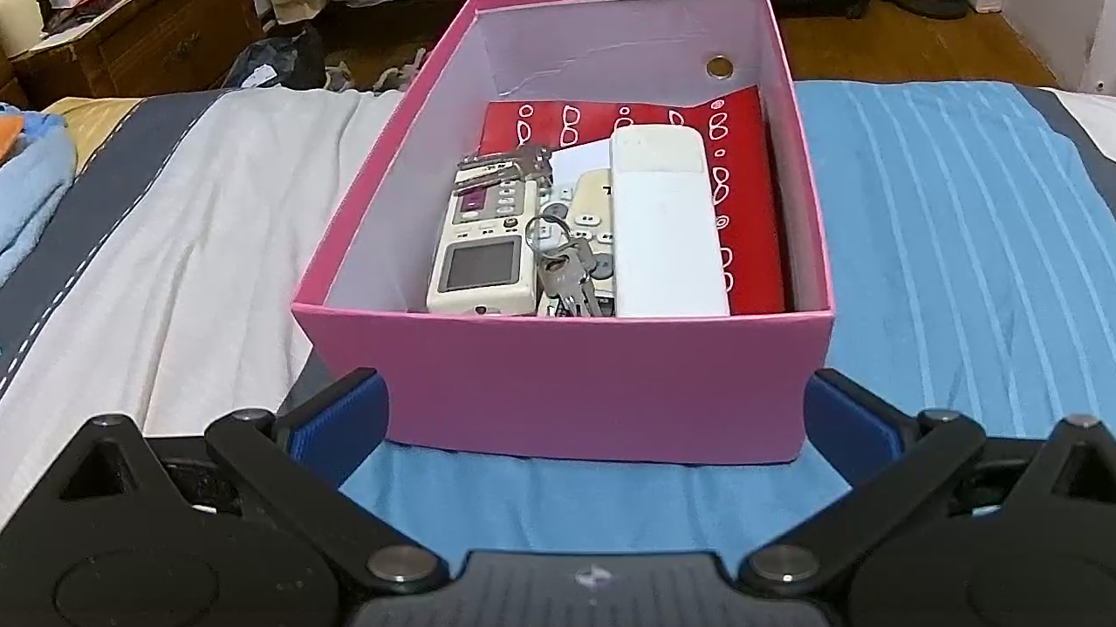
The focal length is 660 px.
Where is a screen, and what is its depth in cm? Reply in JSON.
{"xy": [486, 248], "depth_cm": 33.1}
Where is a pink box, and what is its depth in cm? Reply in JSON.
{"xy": [582, 396], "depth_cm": 24.5}
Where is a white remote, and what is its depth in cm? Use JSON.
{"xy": [665, 226], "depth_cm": 31.7}
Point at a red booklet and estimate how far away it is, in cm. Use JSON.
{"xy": [743, 173], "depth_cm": 37.6}
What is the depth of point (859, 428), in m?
0.104
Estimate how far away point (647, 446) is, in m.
0.269
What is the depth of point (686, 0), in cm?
41.8
